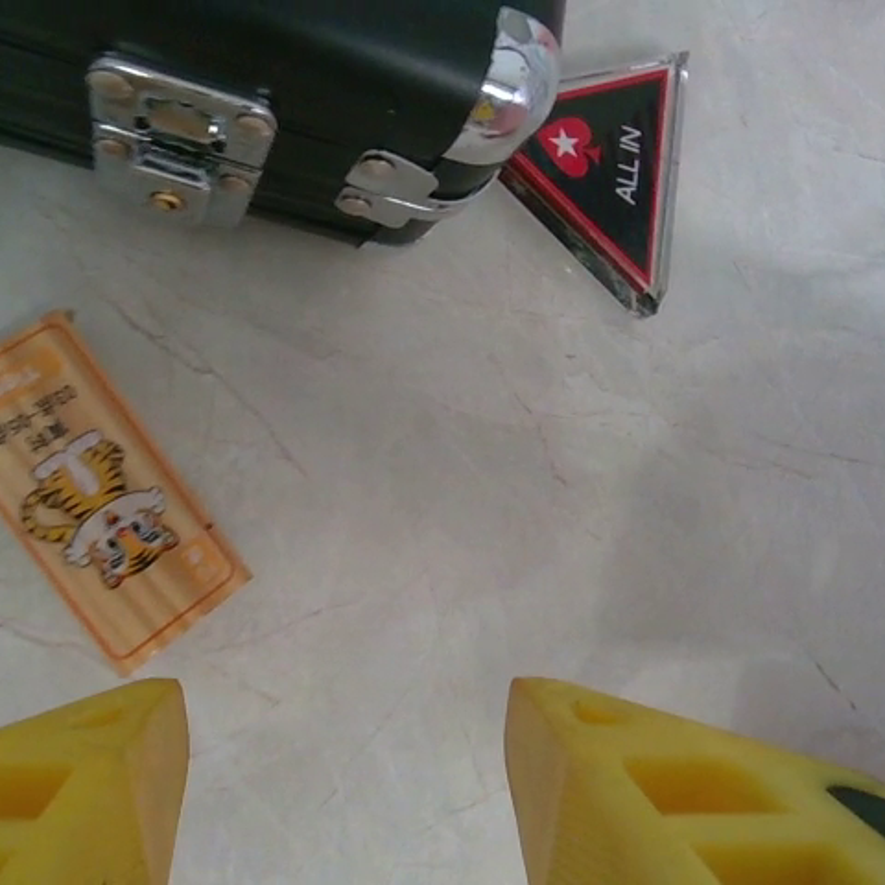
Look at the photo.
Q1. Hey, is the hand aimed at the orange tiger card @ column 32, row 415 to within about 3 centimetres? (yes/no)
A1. No

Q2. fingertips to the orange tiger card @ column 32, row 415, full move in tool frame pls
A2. Left 5.4 centimetres / up 2.2 centimetres / forward 4.7 centimetres

